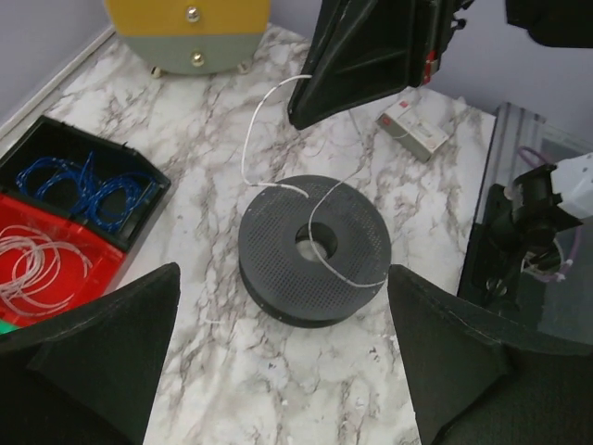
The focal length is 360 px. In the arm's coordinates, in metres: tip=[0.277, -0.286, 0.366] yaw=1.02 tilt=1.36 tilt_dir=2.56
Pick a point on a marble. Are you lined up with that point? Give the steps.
Marble: at (247, 379)
Spot straight below the gripper: (256, 369)
Gap right in the image ≈ -0.010 m
Gap up in the image ≈ -0.012 m
Image right, in the arm's axes = (cos(yaw), sin(yaw)) = (cos(1.02), sin(1.02)) = (0.523, 0.852)
Image up, in the arm's axes = (-sin(yaw), cos(yaw)) = (-0.852, 0.523)
Move = gap right × image right + gap up × image up = -0.010 × (0.523, 0.852) + (-0.012) × (-0.852, 0.523) = (0.005, -0.015) m
New position = tip + move = (0.277, -0.286) + (0.005, -0.015) = (0.282, -0.301) m
Distance to move = √(0.005² + (-0.015)²) = 0.016 m
Lined up (within 0.02 m)? 0.016 < 0.02, so yes
